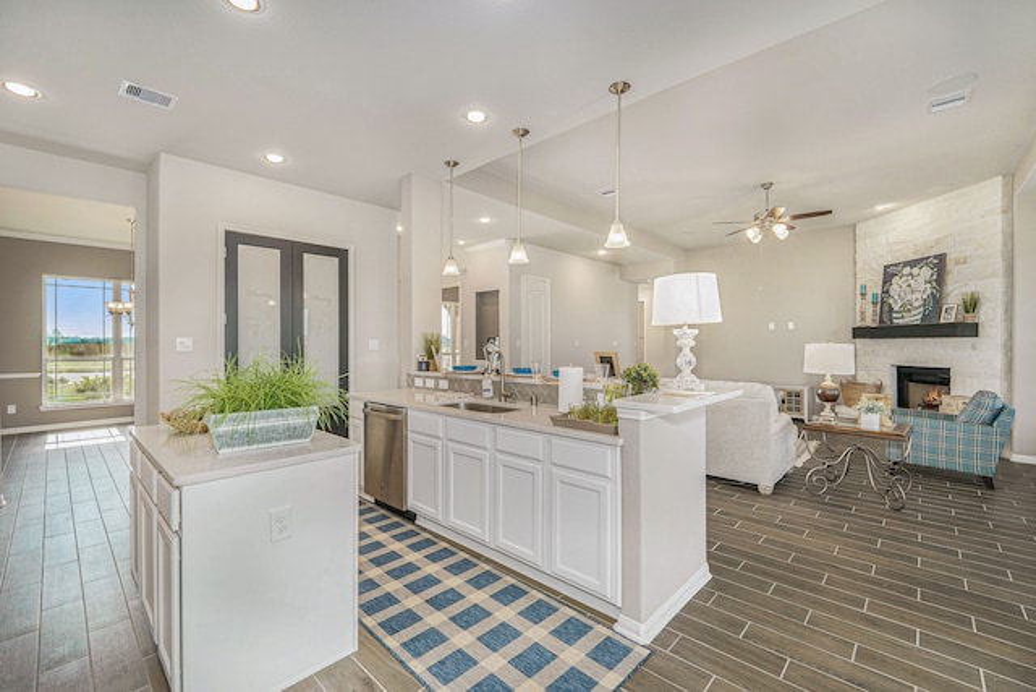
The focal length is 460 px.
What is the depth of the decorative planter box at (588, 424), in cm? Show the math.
Endpoints: (550, 417), (618, 431)
Actual size ≈ 33.6 cm
Size in pixels = √((618 − 550)² + (431 − 417)²) = 69 px
Distance = focal length × actual size ÷ size in pixels = 460 × 33.6 ÷ 69 = 224.0 cm
